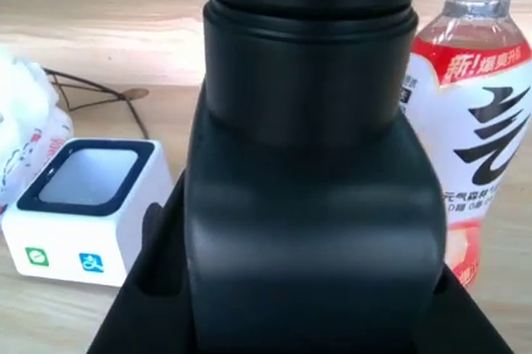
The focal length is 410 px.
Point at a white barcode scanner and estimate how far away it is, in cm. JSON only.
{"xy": [75, 224], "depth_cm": 29.3}
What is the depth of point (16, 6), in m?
0.609
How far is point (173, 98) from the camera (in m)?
0.606
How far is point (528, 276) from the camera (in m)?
0.342
